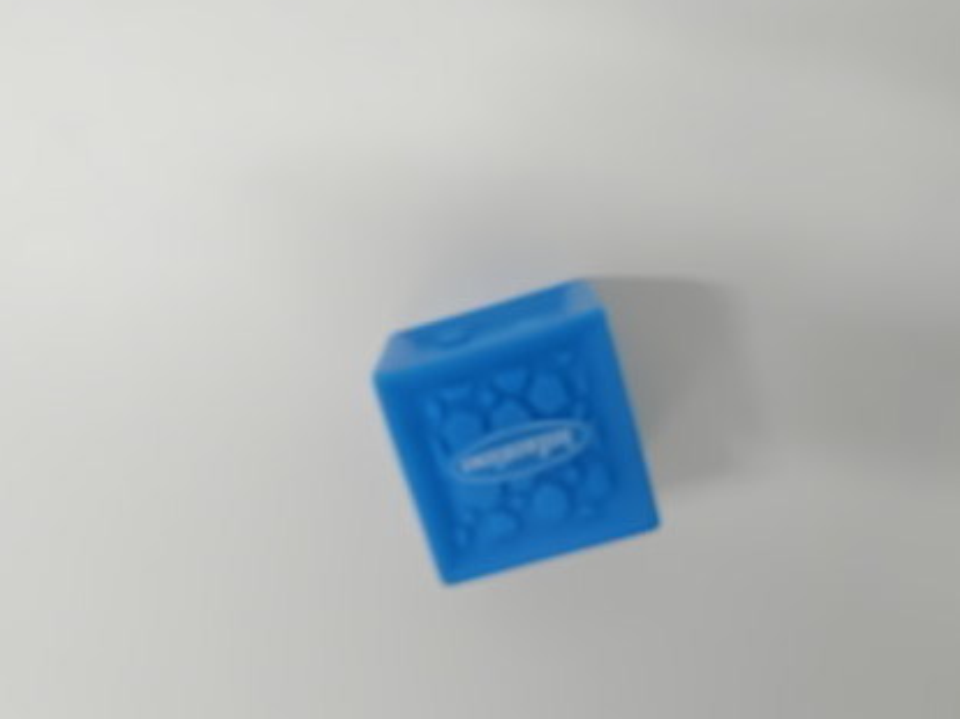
Operator: How wide is the blue cube @ column 505, row 405, for grasping purposes? I need it in centimetres. Round it.
Robot: 5
Operator: distance camera the blue cube @ column 505, row 405
I need it in centimetres. Round it.
Robot: 26
